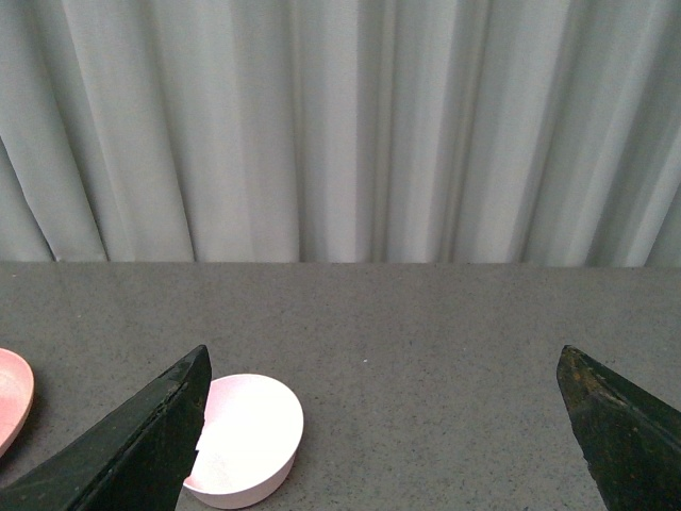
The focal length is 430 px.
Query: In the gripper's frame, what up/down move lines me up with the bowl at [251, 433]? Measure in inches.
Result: 11.3 inches down.
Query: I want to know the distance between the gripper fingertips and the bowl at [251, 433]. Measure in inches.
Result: 14.3 inches.
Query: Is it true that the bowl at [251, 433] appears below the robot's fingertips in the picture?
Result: Yes.
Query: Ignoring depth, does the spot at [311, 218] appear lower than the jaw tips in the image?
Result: No.
